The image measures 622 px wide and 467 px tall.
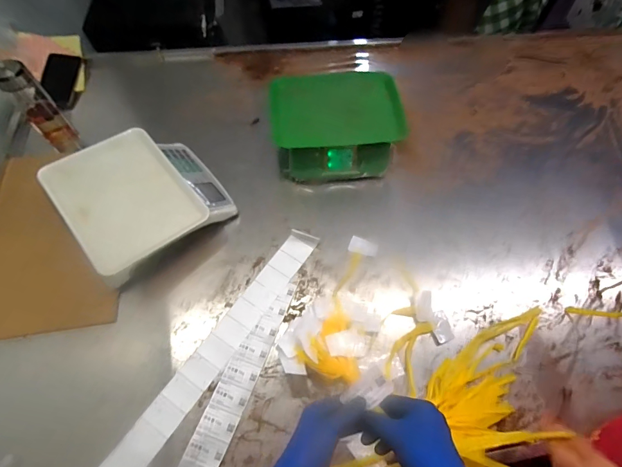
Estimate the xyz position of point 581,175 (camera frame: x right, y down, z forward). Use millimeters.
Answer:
(651, -138, 810)

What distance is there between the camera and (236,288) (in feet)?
2.366

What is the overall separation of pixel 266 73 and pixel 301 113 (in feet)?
0.966

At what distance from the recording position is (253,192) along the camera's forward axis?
0.832 metres

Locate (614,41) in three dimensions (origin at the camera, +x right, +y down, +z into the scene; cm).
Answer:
(93.8, -59.3, 103.4)

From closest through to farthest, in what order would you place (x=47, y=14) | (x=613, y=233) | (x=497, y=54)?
(x=613, y=233) → (x=497, y=54) → (x=47, y=14)

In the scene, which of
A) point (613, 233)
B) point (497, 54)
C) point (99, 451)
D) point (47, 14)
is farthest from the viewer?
point (47, 14)

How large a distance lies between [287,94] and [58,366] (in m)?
0.689

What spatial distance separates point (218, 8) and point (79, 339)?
4.564ft

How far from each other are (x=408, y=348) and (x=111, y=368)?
1.753 ft

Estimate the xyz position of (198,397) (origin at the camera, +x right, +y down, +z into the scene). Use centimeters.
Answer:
(-19.1, 28.1, 63.0)

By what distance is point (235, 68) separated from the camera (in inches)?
40.50

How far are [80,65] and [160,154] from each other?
536mm

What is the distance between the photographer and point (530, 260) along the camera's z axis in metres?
0.733

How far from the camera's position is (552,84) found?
0.962m

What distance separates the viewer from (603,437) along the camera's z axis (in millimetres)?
490

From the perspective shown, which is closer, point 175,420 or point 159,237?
point 175,420

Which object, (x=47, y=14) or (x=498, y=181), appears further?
(x=47, y=14)

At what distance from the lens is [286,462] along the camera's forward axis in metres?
0.398

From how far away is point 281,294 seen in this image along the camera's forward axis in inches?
28.11

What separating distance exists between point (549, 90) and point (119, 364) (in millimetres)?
1220

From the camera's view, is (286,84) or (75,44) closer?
(286,84)

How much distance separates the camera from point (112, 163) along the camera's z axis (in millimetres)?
751
